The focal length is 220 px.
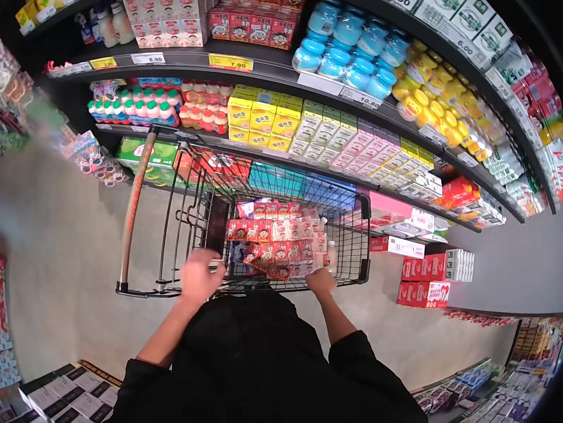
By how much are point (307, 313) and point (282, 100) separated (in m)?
1.176

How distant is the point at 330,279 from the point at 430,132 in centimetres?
48.2

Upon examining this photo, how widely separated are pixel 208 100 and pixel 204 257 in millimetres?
495

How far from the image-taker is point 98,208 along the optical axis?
3.532ft

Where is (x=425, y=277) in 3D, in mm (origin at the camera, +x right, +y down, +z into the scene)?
(956, 418, 1145)

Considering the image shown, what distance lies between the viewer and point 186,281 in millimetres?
395

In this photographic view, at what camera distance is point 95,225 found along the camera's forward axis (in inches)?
41.13

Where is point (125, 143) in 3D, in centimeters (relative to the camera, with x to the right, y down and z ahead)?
(-74.0, -33.7, 80.6)

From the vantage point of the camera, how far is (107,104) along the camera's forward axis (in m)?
0.519

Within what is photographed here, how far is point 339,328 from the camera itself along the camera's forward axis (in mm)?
432

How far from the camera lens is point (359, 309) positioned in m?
1.301

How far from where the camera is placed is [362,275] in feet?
2.217

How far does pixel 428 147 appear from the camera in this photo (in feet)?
1.458

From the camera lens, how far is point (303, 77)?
373 millimetres

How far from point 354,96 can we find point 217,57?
29.2 centimetres

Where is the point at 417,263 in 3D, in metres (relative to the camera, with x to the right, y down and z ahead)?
(0.968, 0.351, 1.272)
